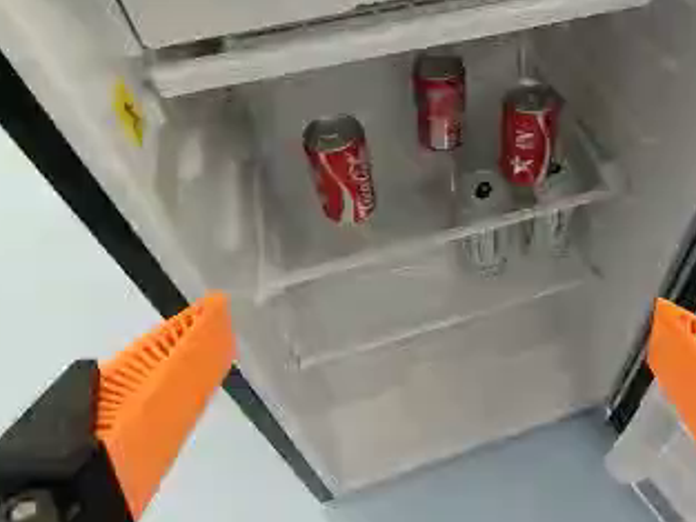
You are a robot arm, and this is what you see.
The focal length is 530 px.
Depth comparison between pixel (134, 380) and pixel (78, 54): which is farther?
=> pixel (78, 54)
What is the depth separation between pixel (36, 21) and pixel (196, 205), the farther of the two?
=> ~16.0 cm
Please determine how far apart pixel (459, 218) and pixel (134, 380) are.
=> ~48.6 cm
